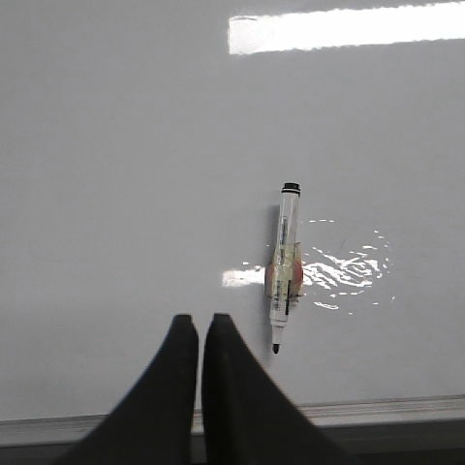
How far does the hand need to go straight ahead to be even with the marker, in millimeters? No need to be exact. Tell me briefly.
244 millimeters.
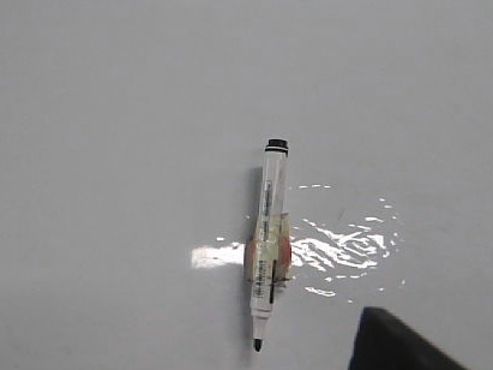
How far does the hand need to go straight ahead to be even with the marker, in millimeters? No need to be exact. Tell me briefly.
240 millimeters.
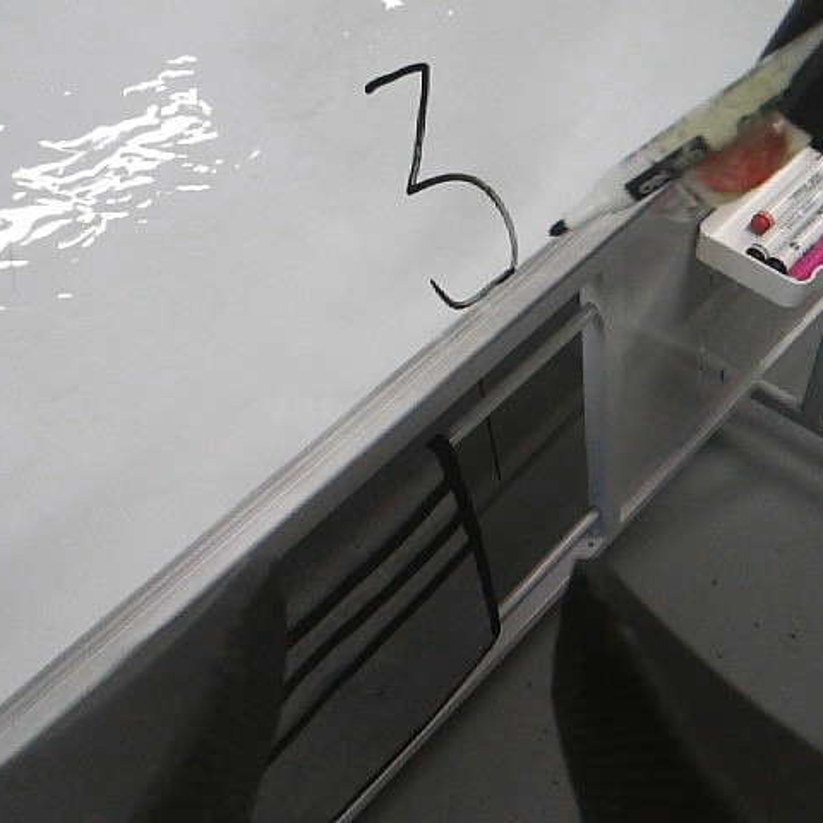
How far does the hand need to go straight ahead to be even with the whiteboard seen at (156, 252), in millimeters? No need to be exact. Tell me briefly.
222 millimeters.
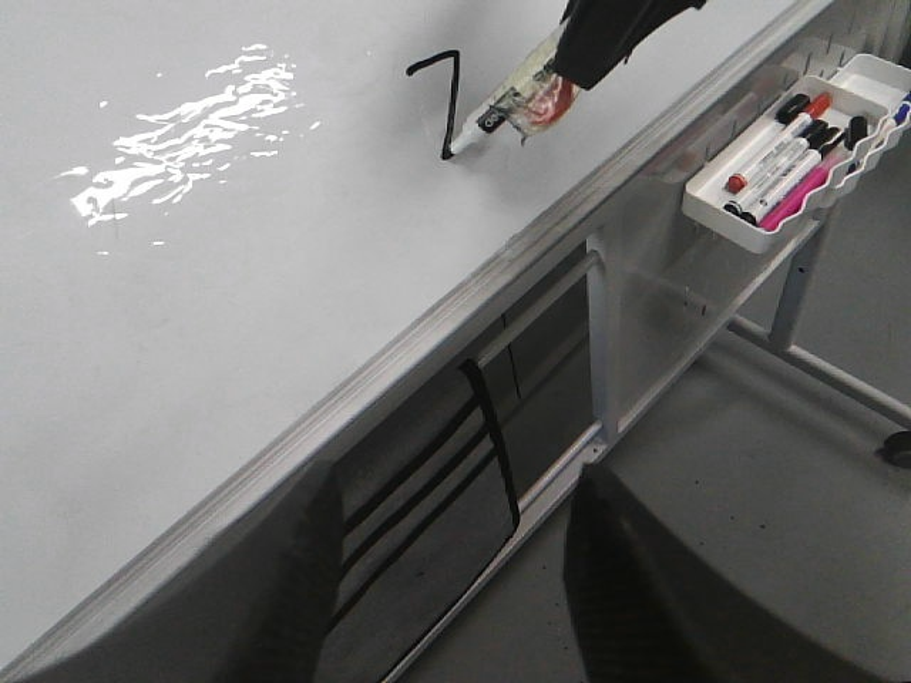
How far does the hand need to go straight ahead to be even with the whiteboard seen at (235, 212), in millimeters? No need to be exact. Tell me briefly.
222 millimeters.
